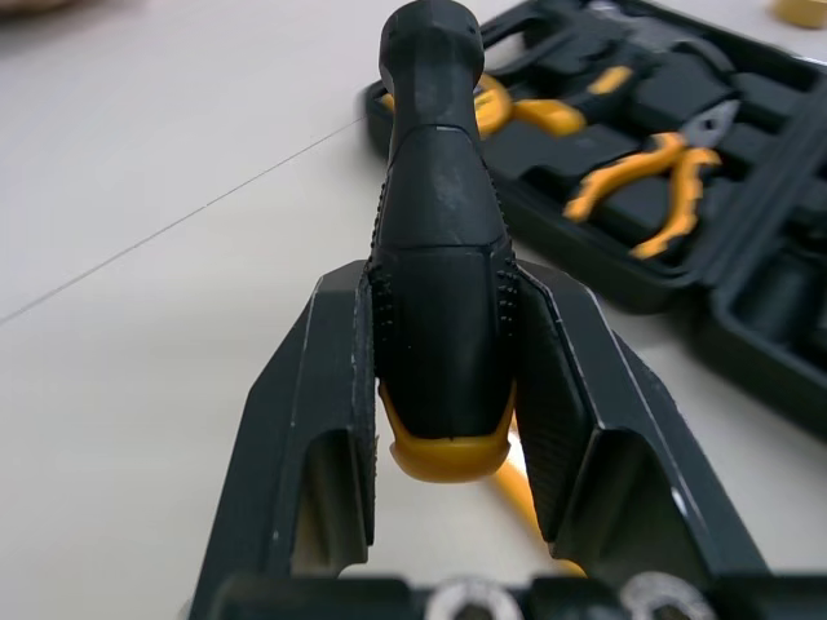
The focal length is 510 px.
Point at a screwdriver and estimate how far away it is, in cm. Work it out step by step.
Pixel: (441, 265)
Edge pixels: (373, 246), (507, 234)
Size in pixels = √((507 − 373)² + (246 − 234)²) = 135 px
True size ≈ 2.3 cm
Depth = focal length × true size / size in pixels = 510 × 2.3 / 135 = 8.7 cm
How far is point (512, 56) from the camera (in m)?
0.347
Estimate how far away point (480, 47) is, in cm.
10.8
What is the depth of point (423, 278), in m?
0.081
